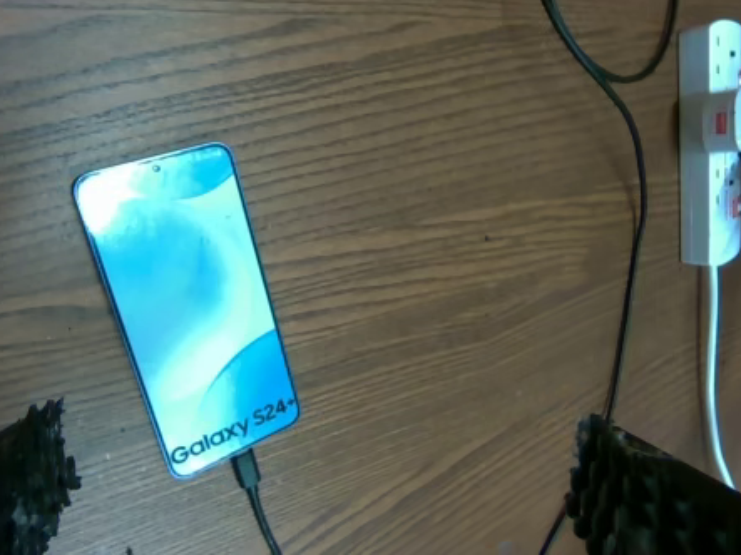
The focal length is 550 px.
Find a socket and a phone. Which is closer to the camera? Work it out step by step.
Socket: pixel (710, 44), depth ≈ 43.9 cm
Phone: pixel (163, 206), depth ≈ 25.5 cm
Depths: 25.5 < 43.9
Answer: phone
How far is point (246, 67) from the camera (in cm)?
27.7
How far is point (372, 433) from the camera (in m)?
0.34
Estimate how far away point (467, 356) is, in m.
0.37
